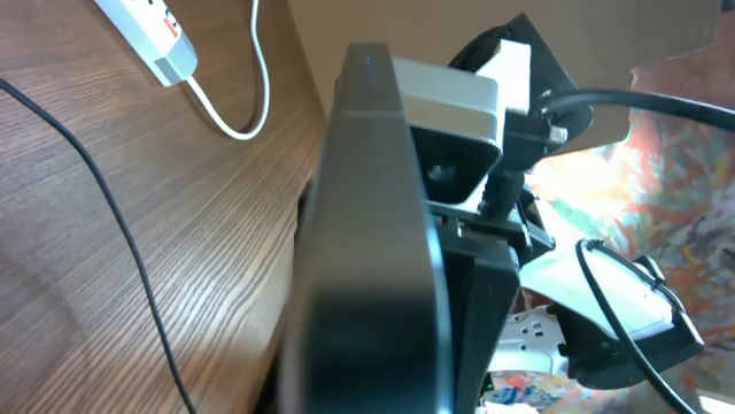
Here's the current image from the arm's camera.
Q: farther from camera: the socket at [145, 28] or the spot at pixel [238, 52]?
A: The spot at pixel [238, 52].
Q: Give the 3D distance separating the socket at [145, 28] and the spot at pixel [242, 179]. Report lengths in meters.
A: 0.206 m.
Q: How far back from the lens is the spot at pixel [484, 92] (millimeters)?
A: 102 mm.
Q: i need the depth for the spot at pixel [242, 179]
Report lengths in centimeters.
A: 49.7 cm.
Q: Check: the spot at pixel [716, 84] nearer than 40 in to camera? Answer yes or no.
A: No.
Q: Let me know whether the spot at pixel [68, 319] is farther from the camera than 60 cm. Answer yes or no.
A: No.
